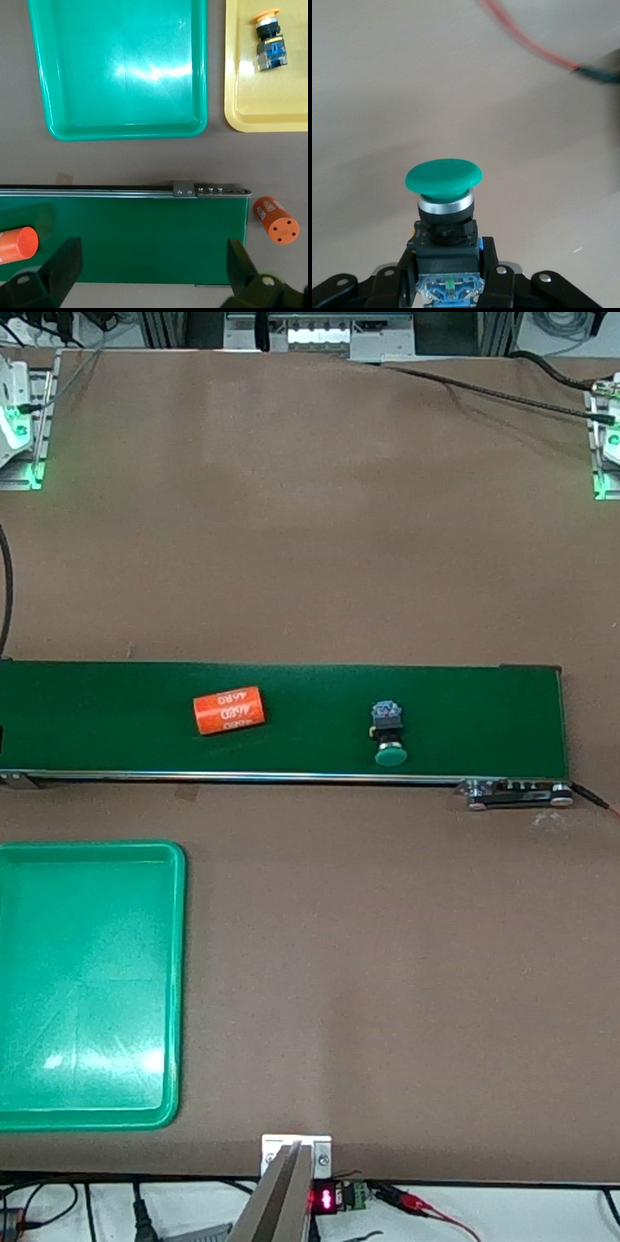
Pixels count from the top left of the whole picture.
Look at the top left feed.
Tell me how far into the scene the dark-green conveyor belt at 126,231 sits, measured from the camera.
roughly 15.0 inches
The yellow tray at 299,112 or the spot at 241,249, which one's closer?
the spot at 241,249
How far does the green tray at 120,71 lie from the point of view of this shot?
roughly 15.5 inches
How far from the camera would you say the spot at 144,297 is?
roughly 19.2 inches
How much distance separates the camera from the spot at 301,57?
roughly 14.2 inches
